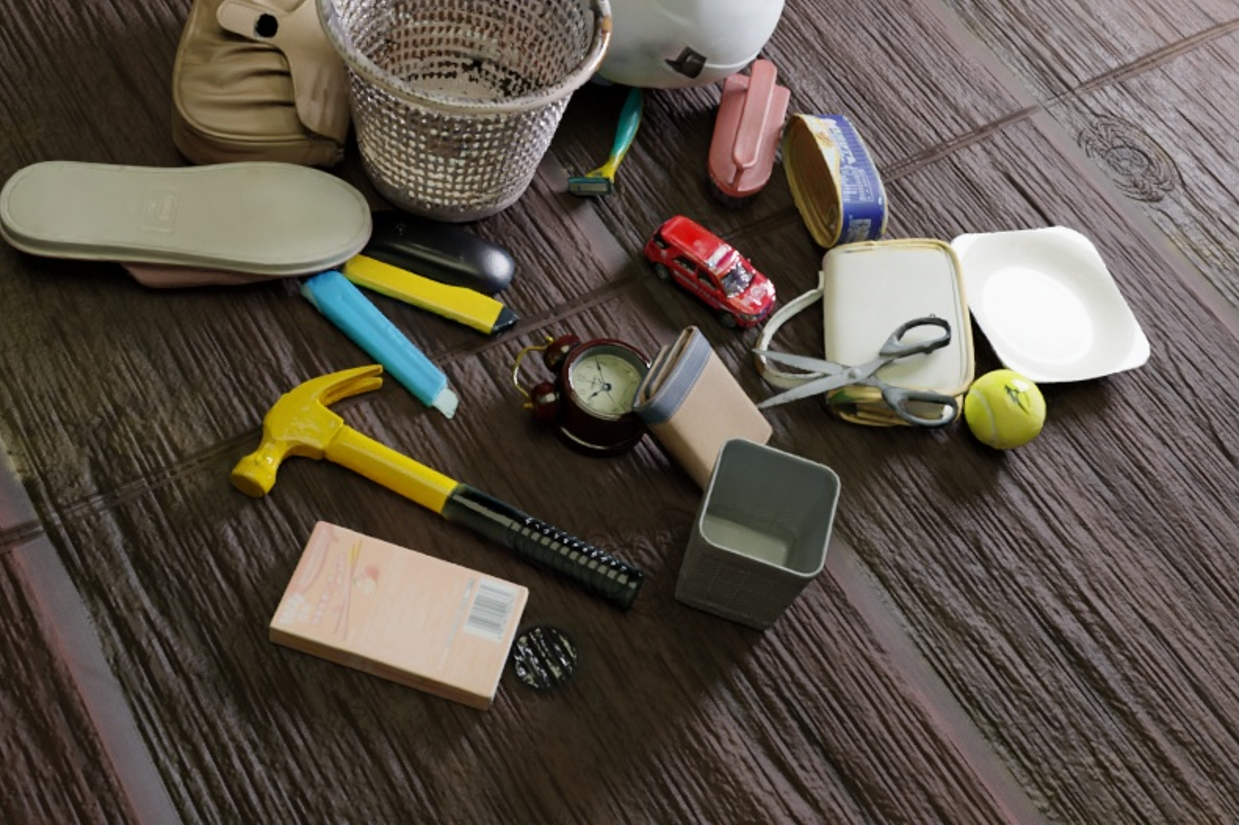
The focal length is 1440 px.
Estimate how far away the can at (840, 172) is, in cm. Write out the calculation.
Opposite edges: (811, 114), (854, 242)
Real size parallel to the image plane ≈ 12.2 cm
Apparent size = √((854 - 811)² + (242 - 114)²) = 135 px
Distance from the camera = focal length · real size / apparent size = 1440 · 12.2 / 135 = 130.1 cm
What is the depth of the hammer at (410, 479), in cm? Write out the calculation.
Opposite edges: (234, 463), (642, 586)
Real size parallel to the image plane ≈ 31.0 cm
Apparent size = √((642 - 234)² + (586 - 463)²) = 426 px
Distance from the camera = focal length · real size / apparent size = 1440 · 31.0 / 426 = 104.8 cm
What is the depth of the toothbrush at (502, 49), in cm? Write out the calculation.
Opposite edges: (366, 52), (604, 54)
Real size parallel to the image plane ≈ 22.0 cm
Apparent size = √((604 - 366)² + (54 - 52)²) = 238 px
Distance from the camera = focal length · real size / apparent size = 1440 · 22.0 / 238 = 133.1 cm
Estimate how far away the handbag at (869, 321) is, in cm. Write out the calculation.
Opposite edges: (753, 349), (975, 349)
Real size parallel to the image plane ≈ 18.8 cm
Apparent size = 975 - 753 = 222 px
Distance from the camera = focal length · real size / apparent size = 1440 · 18.8 / 222 = 121.9 cm
